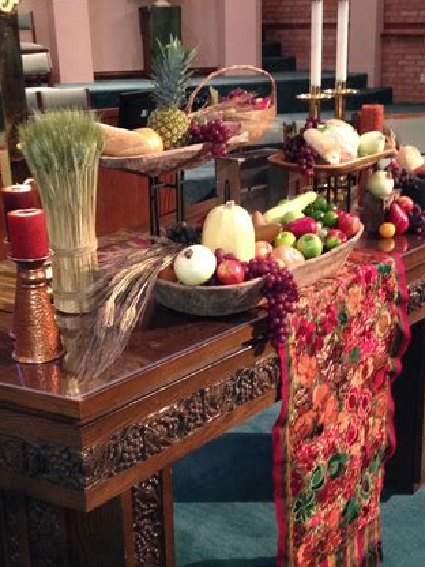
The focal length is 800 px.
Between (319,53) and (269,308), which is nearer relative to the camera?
(269,308)

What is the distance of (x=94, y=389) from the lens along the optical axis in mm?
1140

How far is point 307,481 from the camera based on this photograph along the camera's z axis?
5.41 ft

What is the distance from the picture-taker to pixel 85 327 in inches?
50.8

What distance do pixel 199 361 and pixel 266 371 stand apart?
191mm

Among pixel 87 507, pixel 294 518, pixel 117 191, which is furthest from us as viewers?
pixel 117 191

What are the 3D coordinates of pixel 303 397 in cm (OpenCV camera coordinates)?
(18, 22, 156)

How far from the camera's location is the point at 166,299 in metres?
1.43

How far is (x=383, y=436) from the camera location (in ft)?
6.28

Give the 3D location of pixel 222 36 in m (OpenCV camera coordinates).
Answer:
(0.11, -2.57, 8.23)

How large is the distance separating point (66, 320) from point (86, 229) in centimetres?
18

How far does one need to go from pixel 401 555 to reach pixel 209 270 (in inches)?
44.0

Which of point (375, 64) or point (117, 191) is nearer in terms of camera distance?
point (117, 191)

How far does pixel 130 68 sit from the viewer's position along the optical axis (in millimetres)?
8369

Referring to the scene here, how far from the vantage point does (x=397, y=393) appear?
227 centimetres

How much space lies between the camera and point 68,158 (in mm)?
1232

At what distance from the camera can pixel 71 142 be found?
1.22 m

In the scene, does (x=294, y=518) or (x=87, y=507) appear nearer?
(x=87, y=507)

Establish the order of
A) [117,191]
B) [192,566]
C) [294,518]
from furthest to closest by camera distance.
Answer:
1. [117,191]
2. [192,566]
3. [294,518]

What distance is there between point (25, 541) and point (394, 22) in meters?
7.43

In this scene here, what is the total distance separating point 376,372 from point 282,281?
1.75 feet

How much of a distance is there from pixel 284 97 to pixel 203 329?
21.9ft

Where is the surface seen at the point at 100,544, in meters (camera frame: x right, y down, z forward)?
(-0.20, 0.46, 1.41)
